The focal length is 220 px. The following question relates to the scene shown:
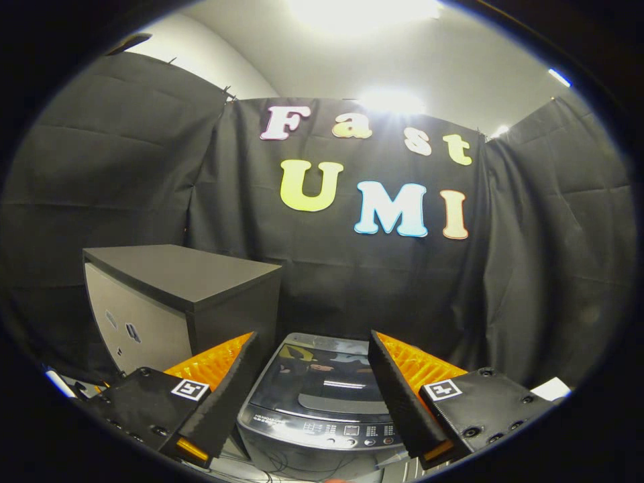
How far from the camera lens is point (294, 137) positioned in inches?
44.38

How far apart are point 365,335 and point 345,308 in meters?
0.197

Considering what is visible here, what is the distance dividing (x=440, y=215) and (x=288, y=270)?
865 millimetres

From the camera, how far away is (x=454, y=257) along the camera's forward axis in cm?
103.8

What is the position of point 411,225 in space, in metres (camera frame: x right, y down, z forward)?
(0.453, -0.095, 1.048)

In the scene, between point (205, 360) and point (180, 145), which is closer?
point (205, 360)

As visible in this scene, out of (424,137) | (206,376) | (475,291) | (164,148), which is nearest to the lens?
(206,376)

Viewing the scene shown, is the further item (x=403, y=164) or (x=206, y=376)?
(x=403, y=164)

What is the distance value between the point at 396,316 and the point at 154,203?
135.0 centimetres

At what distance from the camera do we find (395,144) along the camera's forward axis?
1119 mm

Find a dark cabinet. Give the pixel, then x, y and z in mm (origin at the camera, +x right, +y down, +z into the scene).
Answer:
(180,302), at (-164, 78, 206)

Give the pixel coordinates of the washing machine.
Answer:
(320,409)

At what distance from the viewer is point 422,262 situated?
1.030 m

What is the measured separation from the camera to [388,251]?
103.4 centimetres

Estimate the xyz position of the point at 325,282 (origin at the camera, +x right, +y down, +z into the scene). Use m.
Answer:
(0.014, 0.223, 1.020)

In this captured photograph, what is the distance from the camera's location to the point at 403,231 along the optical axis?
3.430 ft

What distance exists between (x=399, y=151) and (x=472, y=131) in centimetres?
82.9

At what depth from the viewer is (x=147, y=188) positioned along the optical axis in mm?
757

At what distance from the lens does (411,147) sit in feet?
3.696
